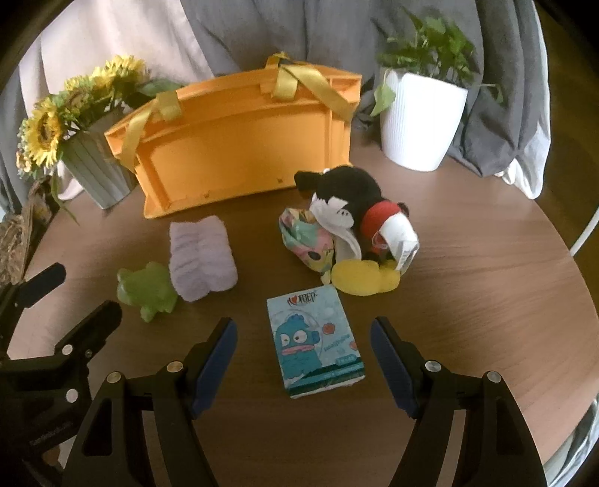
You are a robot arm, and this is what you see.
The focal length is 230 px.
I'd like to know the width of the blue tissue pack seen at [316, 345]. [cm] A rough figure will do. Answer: 5 centimeters
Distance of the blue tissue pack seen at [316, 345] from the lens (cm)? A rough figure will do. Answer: 14 centimeters
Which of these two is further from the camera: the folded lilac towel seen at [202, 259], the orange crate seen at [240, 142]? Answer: the orange crate
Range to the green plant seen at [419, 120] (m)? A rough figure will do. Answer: 0.24 meters
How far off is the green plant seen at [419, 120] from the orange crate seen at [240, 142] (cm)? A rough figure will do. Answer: 24 centimeters
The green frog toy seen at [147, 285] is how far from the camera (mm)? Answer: 168 millimeters
